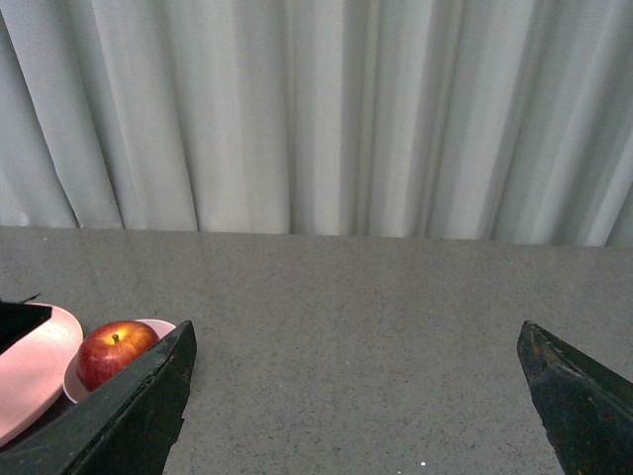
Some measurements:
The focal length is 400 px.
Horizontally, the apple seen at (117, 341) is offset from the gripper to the left.
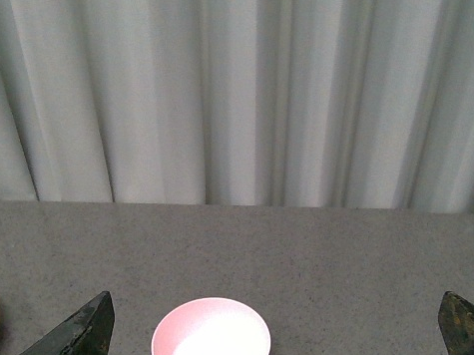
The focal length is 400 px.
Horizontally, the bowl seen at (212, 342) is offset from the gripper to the left.
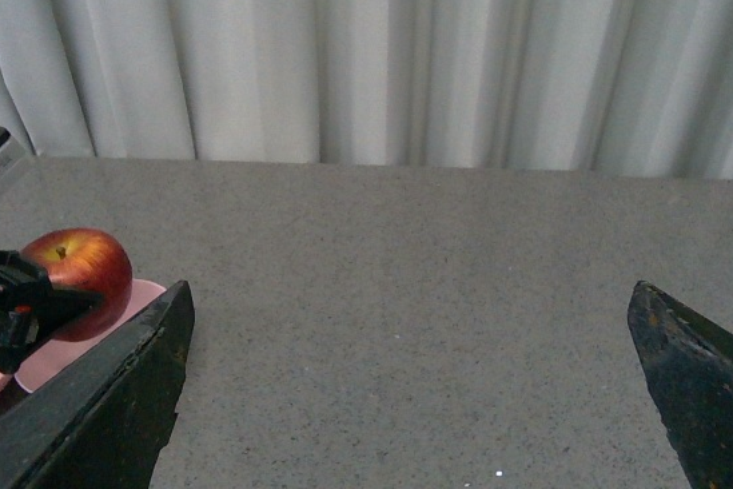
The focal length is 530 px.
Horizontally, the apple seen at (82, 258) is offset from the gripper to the left.
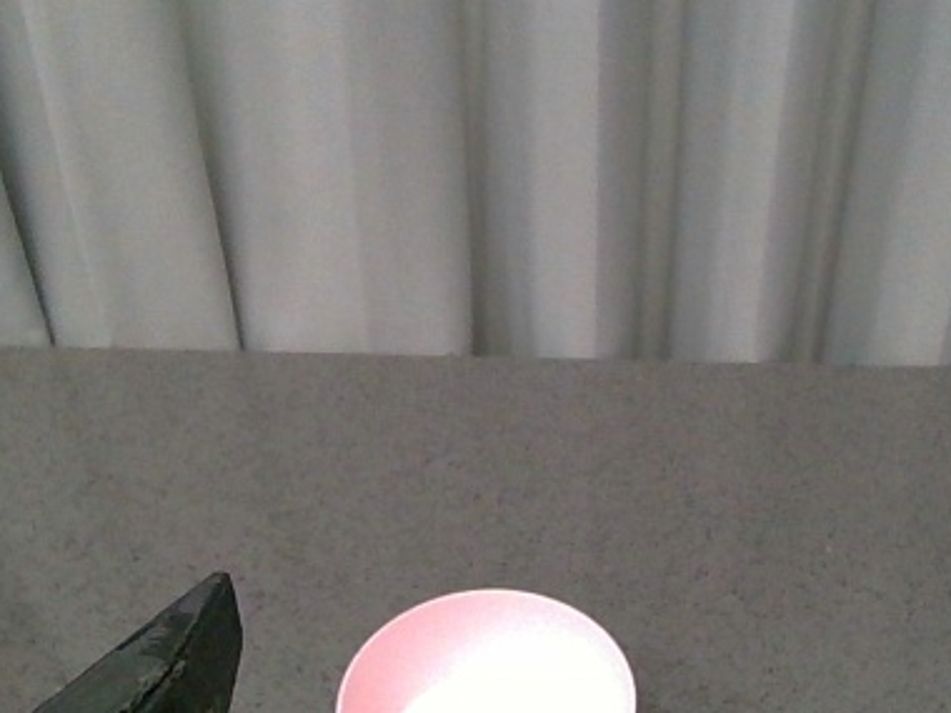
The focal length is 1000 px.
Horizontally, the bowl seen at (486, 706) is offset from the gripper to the left.
